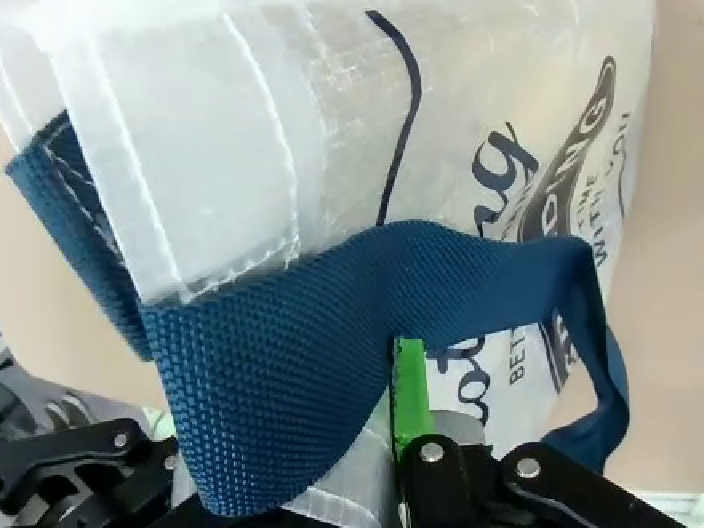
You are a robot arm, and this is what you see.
Which one's nearer, the spot at pixel [698, 392] or the spot at pixel [295, 248]? The spot at pixel [295, 248]
Can you tell how much farther the camera is from the spot at pixel [48, 357] than from the strap near [349, 332]? 51 cm
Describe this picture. A black gripper with a bright green fingertip is up against the blue woven strap of a whitish bag with dark printed lettering, in front of a beige background.
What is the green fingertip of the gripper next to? It is next to the blue strap of the bag.
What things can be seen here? A whitish bag, its blue strap, and a black and green gripper.
